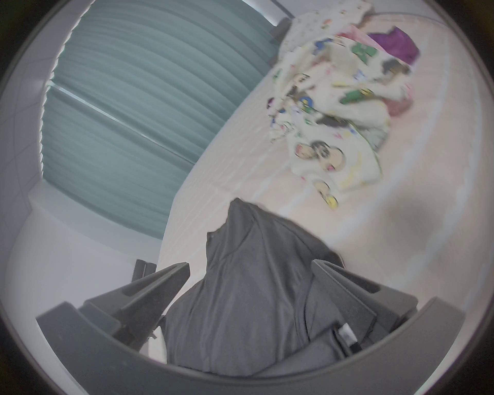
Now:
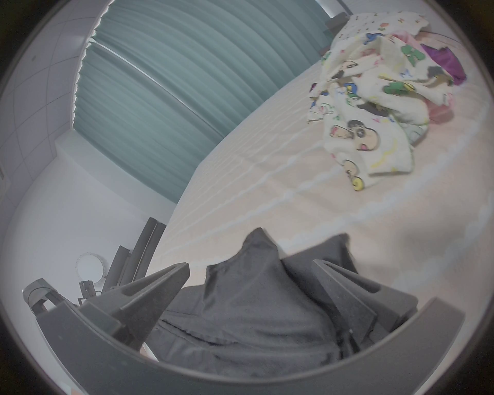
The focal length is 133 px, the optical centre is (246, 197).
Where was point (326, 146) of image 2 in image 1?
[295, 170]
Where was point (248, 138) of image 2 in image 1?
[218, 164]
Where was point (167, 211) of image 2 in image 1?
[153, 250]
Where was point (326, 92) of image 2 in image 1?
[284, 110]
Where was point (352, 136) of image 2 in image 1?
[317, 157]
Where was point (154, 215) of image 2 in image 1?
[141, 256]
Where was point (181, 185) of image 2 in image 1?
[162, 219]
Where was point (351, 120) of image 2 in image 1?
[313, 141]
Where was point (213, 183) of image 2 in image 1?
[194, 217]
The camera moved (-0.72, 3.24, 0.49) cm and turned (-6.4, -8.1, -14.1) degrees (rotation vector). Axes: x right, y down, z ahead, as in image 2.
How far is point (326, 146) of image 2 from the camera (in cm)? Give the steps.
In image 1: (295, 170)
Lens distortion: too large to triangulate
Depth: about 15.2 cm
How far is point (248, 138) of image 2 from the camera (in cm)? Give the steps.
In image 1: (218, 164)
Lens distortion: small
Without the rotation = (218, 164) rotated by (6.4, 8.1, 14.1) degrees = (247, 145)
Disparity in y = 145 - 138 = 7 px, too small to triangulate
Depth: about 54.5 cm
